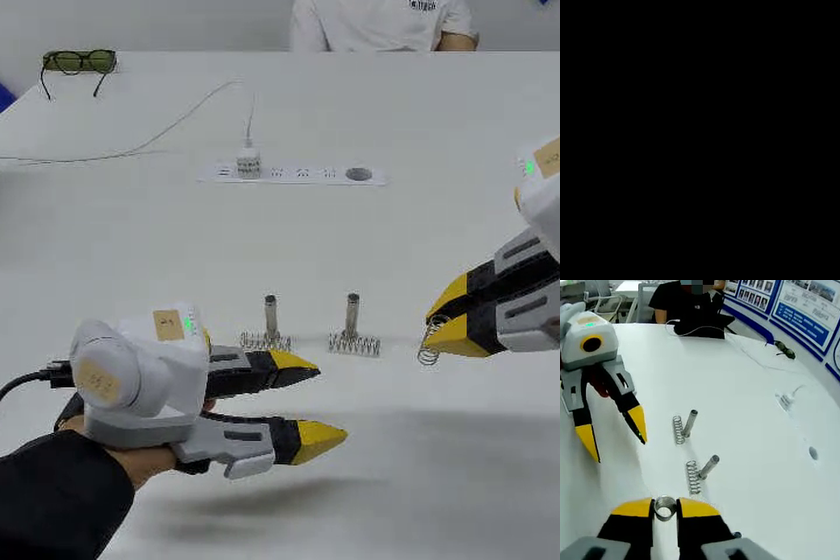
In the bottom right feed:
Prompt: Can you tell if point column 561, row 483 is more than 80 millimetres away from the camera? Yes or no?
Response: yes

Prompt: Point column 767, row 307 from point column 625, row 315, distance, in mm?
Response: 2232 millimetres

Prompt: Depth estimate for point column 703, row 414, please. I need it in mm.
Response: 344 millimetres

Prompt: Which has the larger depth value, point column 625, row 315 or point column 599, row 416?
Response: point column 625, row 315

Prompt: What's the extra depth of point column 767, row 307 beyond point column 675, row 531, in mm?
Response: 2055 millimetres

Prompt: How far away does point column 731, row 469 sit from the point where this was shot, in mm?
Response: 279 millimetres

